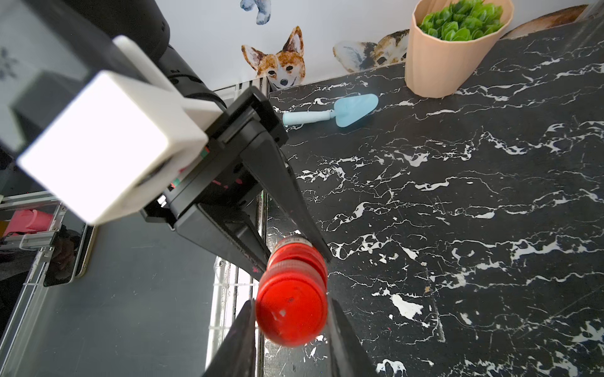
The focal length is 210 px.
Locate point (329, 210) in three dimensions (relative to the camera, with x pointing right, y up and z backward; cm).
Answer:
(6.6, -3.4, -39.0)

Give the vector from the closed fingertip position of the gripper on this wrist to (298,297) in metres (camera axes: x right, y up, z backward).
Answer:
(0.001, 0.008, 0.005)

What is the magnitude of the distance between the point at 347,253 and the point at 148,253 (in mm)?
406

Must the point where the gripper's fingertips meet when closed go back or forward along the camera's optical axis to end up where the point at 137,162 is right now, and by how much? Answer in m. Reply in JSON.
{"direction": "back", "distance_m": 0.045}

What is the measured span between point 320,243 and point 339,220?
26.4cm

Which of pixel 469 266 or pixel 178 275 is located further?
pixel 178 275

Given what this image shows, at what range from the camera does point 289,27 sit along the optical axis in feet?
1.502

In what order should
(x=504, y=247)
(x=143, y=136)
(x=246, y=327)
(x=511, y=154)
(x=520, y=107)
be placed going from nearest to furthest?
(x=143, y=136) < (x=246, y=327) < (x=504, y=247) < (x=511, y=154) < (x=520, y=107)

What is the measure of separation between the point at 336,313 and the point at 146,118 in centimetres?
8.6

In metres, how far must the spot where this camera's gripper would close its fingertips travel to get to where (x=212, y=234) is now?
0.060

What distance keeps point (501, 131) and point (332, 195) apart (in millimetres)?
306

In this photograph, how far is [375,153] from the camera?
0.409m

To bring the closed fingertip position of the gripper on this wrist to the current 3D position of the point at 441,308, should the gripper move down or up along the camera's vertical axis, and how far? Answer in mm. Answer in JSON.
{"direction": "down", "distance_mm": 104}

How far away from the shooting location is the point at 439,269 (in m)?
0.315

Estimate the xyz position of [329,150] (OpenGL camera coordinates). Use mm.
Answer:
(74, 78, -436)

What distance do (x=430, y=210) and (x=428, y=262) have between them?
0.079m

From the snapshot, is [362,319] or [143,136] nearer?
[143,136]

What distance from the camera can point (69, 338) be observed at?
417 mm

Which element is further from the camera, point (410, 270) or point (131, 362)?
point (131, 362)

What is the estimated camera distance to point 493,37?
0.306 meters

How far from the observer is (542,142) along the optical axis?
34.3 cm

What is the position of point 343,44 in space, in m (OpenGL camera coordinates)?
(0.118, 0.318, -0.490)

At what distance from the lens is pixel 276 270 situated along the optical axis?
0.094 meters

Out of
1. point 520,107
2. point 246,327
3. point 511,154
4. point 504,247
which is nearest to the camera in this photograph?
point 246,327

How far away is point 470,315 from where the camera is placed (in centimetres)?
28.7

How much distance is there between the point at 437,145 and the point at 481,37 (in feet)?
0.499

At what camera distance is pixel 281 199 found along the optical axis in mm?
121
